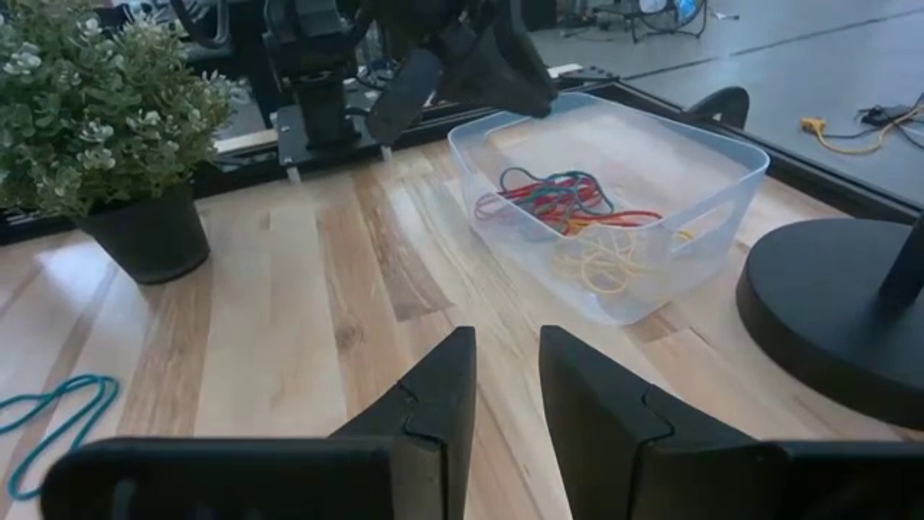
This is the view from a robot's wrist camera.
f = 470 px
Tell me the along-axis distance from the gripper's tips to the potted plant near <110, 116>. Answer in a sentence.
Ignoring sideways offset, the potted plant near <110, 116> is ahead of the fingertips along the gripper's pointing direction by 0.204 metres.

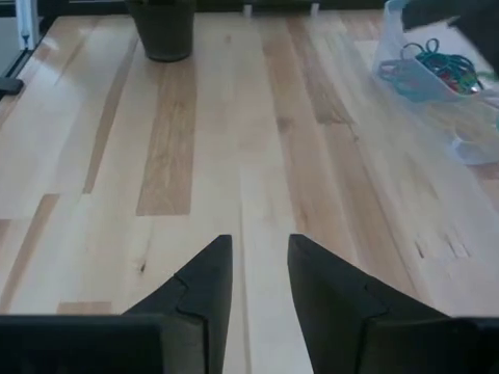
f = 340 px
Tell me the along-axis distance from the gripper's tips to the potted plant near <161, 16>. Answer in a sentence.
Ignoring sideways offset, the potted plant near <161, 16> is ahead of the fingertips along the gripper's pointing direction by 0.337 metres.

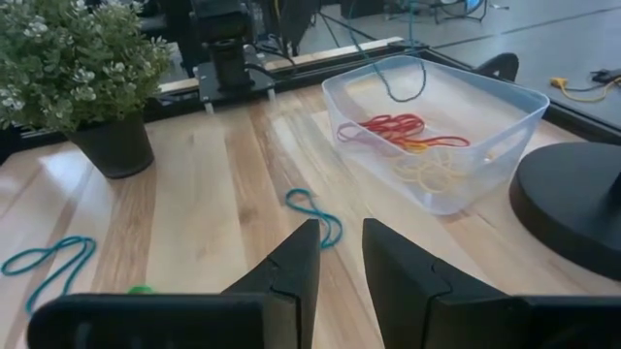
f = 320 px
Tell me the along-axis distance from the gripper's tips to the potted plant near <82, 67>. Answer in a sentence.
Ignoring sideways offset, the potted plant near <82, 67> is ahead of the fingertips along the gripper's pointing direction by 0.205 metres.

